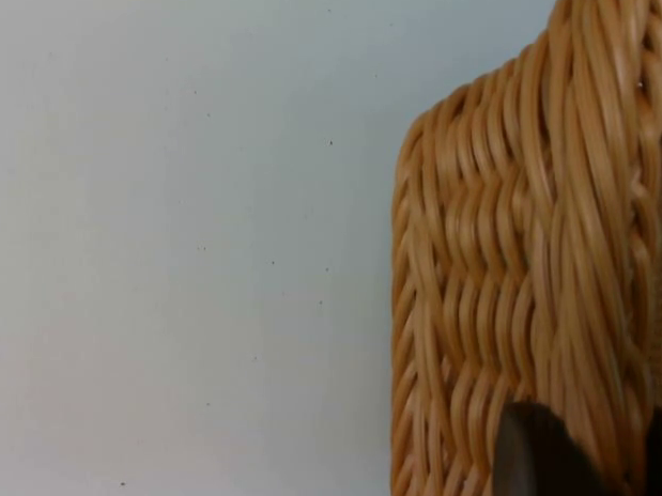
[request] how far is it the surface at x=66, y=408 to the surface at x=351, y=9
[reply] 0.223 m
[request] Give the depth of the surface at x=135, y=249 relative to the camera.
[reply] 0.250 m
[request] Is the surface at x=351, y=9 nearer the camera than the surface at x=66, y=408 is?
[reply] nope
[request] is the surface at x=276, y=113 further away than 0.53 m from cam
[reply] nope
